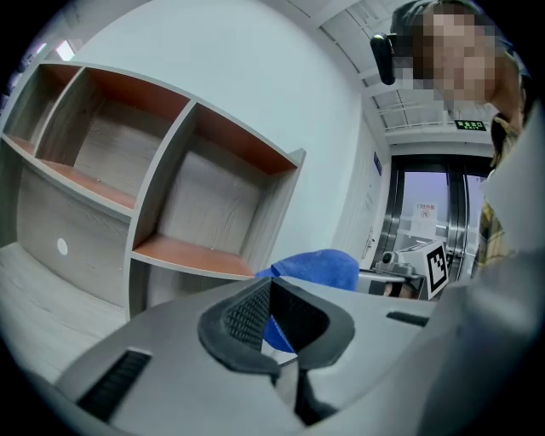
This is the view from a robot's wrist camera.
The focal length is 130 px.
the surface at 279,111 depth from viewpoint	39.9 cm
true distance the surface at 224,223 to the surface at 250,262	13.3 cm
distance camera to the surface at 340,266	12.4 cm
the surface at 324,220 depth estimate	61.7 cm
